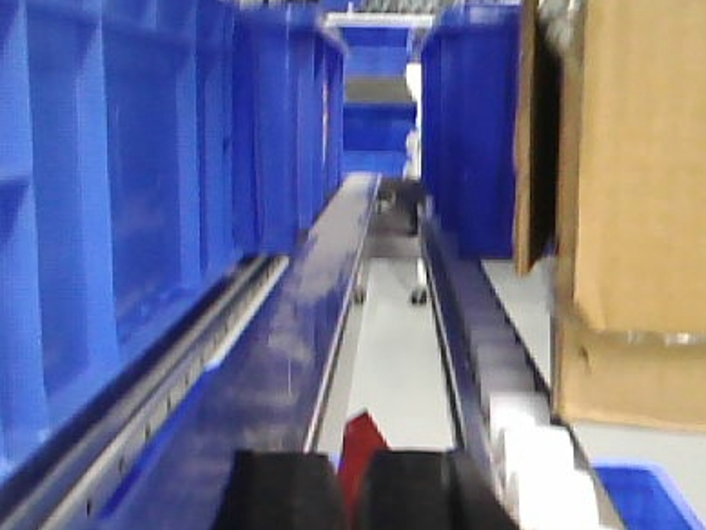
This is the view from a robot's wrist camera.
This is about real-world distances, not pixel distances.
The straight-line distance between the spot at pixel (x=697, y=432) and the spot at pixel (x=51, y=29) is 25 cm.
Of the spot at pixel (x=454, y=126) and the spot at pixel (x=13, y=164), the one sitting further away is the spot at pixel (x=454, y=126).
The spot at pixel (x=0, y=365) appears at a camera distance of 26 cm.
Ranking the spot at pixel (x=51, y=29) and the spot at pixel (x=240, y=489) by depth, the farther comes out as the spot at pixel (x=51, y=29).
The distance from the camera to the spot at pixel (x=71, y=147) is 30 cm.
